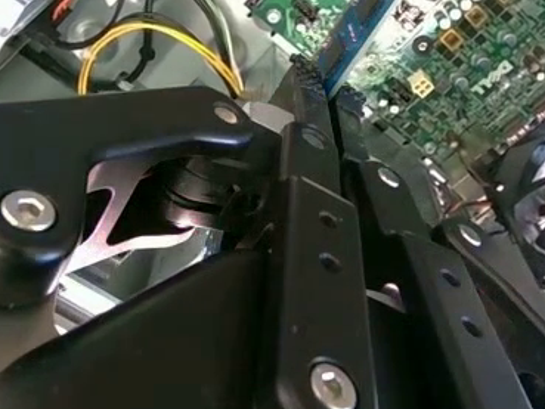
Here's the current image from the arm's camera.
[request] The surface at [415, 399] and the surface at [71, 67]: how much farther off is the second one? Report lengths in millimeters.
[reply] 270 millimeters
[request] the depth at the surface at [375, 300]? Report lengths in millimeters.
[reply] 91 millimeters
[request] Which is further into the scene, the surface at [14, 16] or the surface at [398, 369]?
[reply] the surface at [14, 16]
[request] What is the Euclidean distance between the surface at [375, 300] and the surface at [294, 2]? Report lengths in millimeters.
[reply] 255 millimeters
[request] what is distance of the surface at [294, 2] to the camera
Report lengths in millimeters.
[reply] 313 millimeters
[request] From the surface at [14, 16], how far is the surface at [71, 67]? Report lengths in millimeters.
[reply] 178 millimeters
[request] Is the surface at [198, 55] less than 200 millimeters out from the lens? Write 1 for yes and 0 for no.
[reply] 0
[request] How much is the distance from the surface at [198, 55] to the surface at [415, 399]? Report lengths in millimeters.
[reply] 299 millimeters
